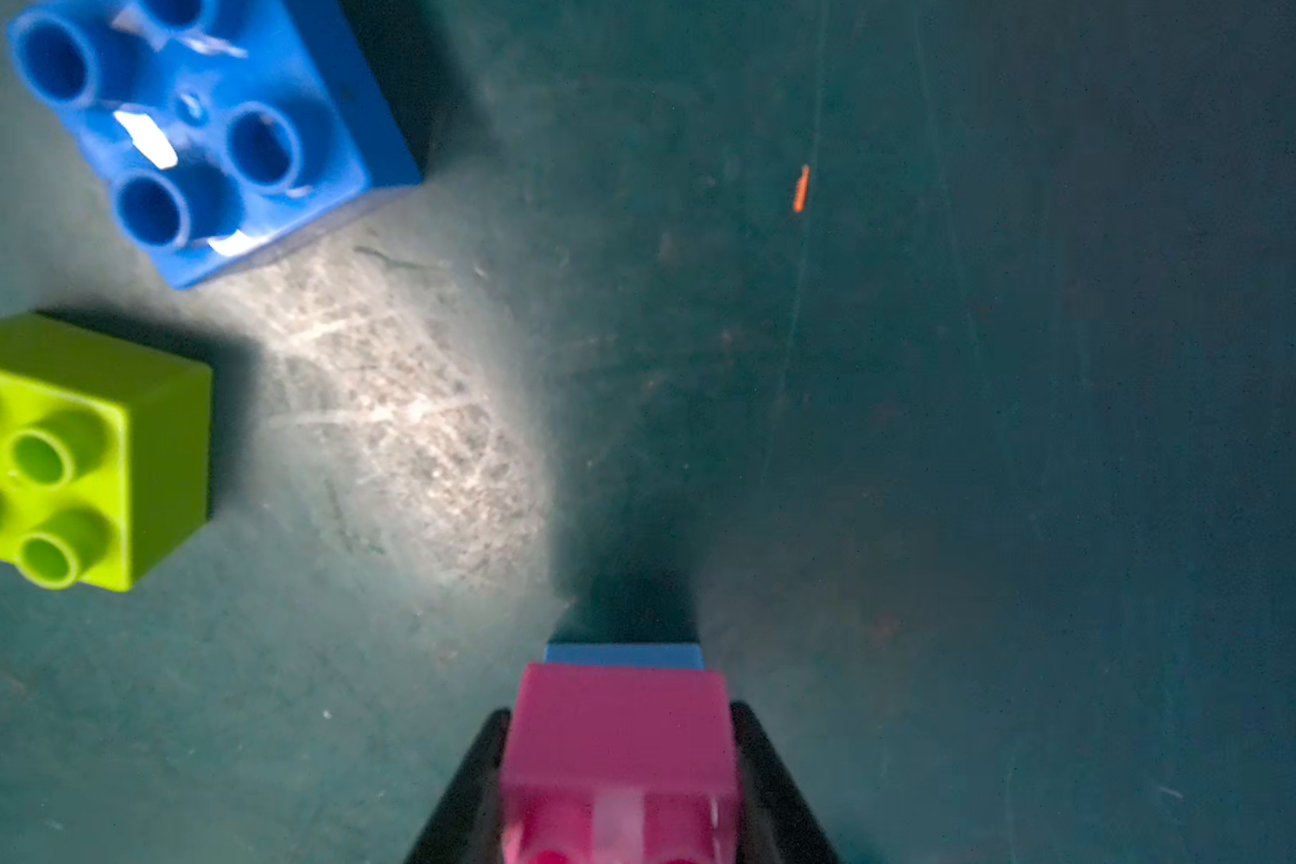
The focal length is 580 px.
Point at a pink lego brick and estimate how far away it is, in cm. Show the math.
Position in the image: (620, 762)
Edge pixels: (504, 816), (738, 816)
Size in pixels = 738 - 504 = 234 px
Physical size ≈ 3.0 cm
Depth = focal length * physical size / size in pixels = 580 * 3.0 / 234 = 7.4 cm
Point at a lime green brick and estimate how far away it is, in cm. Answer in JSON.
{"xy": [50, 423], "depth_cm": 8.1}
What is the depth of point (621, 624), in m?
0.117
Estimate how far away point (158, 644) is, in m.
0.122
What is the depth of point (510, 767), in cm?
7.5
